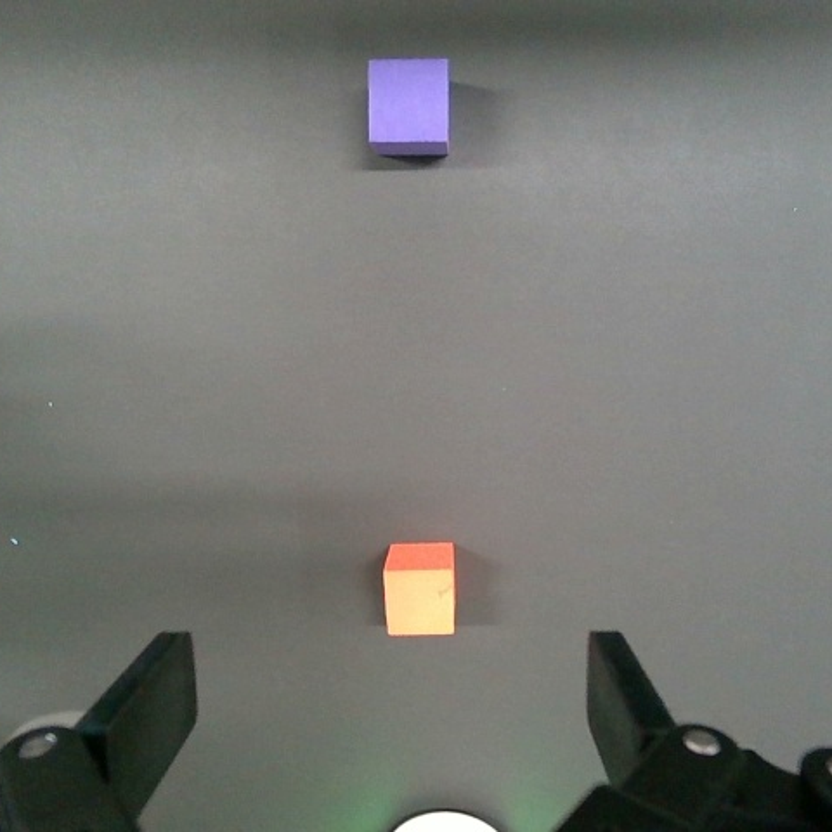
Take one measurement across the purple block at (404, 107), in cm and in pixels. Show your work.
Actual span ≈ 5.9 cm
Edge pixels: (370, 107), (448, 107)
Span in pixels = 448 - 370 = 78 px
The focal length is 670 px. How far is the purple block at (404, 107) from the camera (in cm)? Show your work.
Distance = focal length · actual span / span in pixels = 670 · 5.9 / 78 = 50.7 cm
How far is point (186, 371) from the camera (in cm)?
62.1
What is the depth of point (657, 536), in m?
0.626
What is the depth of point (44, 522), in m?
0.662
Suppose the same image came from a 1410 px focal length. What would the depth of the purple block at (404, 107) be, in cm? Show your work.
Distance = focal length · actual span / span in pixels = 1410 · 5.9 / 78 = 106.7 cm
